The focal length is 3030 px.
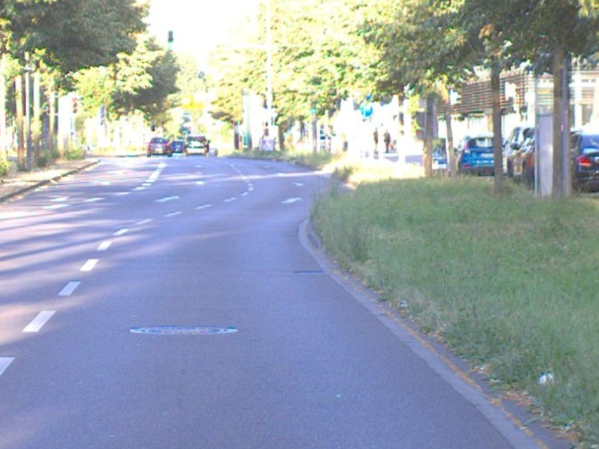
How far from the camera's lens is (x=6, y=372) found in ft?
67.9

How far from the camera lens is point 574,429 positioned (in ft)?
51.7

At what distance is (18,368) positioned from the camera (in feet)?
68.5

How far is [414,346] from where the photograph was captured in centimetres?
2354

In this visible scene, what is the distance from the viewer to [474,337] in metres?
22.3

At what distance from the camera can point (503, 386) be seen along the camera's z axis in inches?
751

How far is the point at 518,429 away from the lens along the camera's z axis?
54.2 feet
